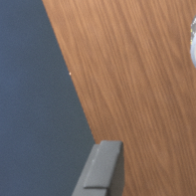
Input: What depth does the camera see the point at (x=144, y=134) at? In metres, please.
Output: 0.524 m.
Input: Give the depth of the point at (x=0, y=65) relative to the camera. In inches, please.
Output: 23.0 in.
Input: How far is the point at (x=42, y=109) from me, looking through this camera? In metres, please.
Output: 0.675 m.
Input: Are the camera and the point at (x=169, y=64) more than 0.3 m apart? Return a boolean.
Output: True
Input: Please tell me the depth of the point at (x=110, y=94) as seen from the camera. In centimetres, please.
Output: 51.2 cm.
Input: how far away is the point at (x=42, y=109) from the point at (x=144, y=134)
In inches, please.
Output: 9.1 in.
